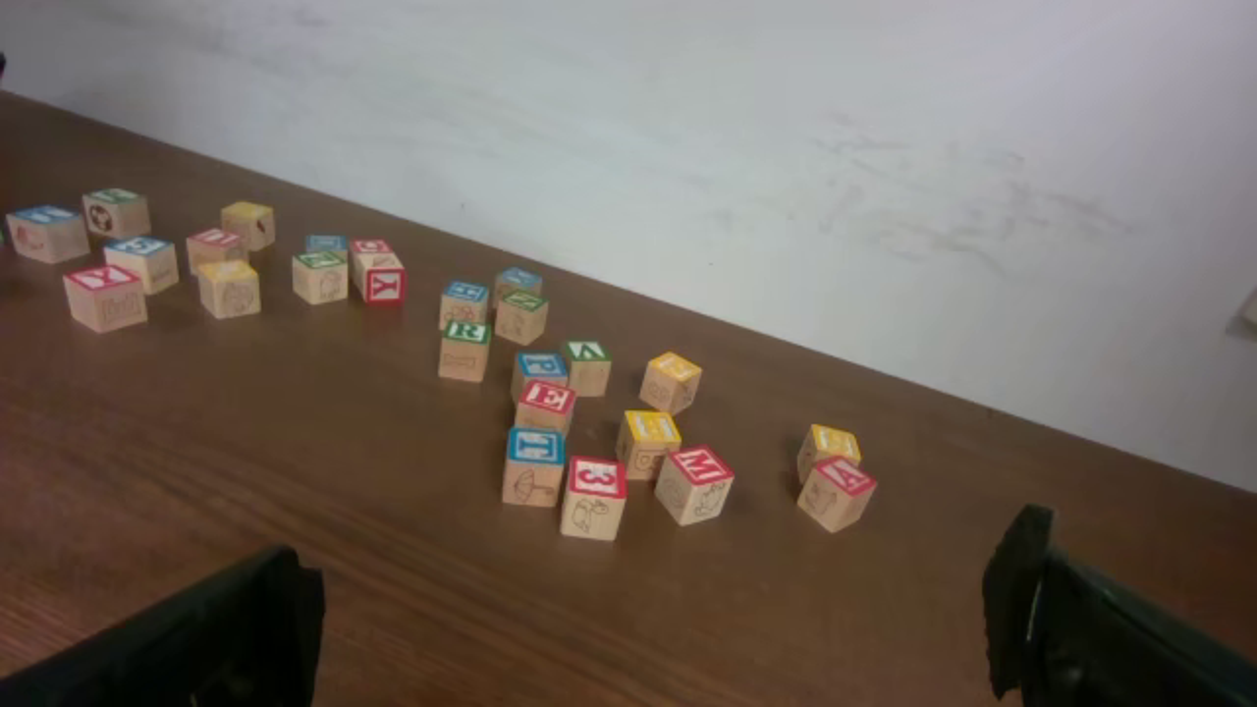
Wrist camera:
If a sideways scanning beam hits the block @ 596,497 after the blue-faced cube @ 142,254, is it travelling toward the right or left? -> right
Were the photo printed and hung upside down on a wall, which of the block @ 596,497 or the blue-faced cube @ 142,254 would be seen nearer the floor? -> the blue-faced cube
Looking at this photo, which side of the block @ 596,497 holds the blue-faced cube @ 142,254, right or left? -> left
